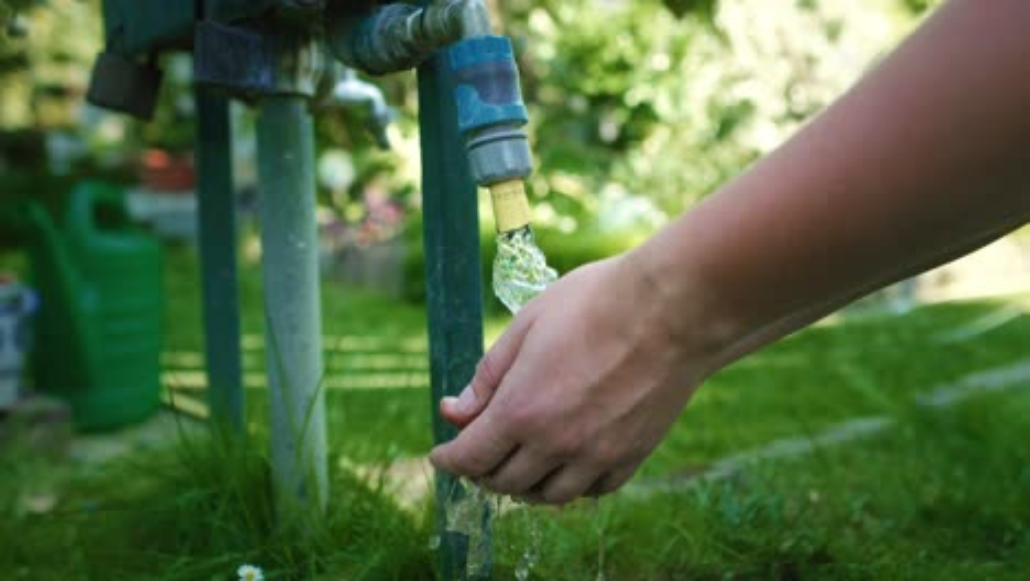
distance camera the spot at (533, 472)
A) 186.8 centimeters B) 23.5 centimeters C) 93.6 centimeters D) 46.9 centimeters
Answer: C) 93.6 centimeters
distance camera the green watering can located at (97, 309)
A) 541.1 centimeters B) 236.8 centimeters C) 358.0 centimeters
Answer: B) 236.8 centimeters
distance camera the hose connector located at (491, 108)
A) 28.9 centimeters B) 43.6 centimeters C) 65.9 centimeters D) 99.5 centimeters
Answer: D) 99.5 centimeters
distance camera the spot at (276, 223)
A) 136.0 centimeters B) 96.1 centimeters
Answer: A) 136.0 centimeters
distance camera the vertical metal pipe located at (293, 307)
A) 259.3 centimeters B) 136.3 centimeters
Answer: B) 136.3 centimeters
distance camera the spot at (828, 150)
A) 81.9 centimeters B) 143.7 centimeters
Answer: A) 81.9 centimeters
